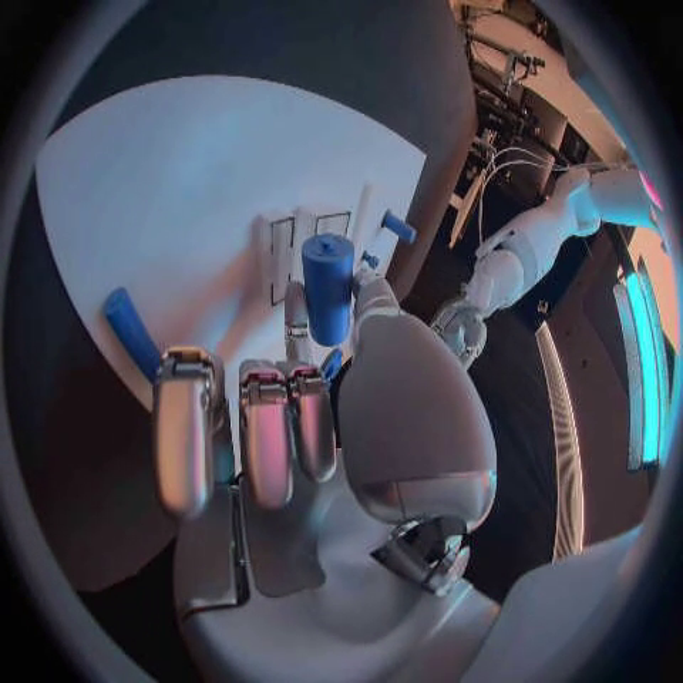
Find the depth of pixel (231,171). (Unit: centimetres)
7.8cm
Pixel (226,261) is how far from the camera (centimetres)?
10.4cm
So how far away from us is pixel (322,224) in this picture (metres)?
0.132m
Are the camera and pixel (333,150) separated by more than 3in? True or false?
true
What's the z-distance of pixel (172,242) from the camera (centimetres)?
7.2cm
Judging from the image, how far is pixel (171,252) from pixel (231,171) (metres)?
0.047m
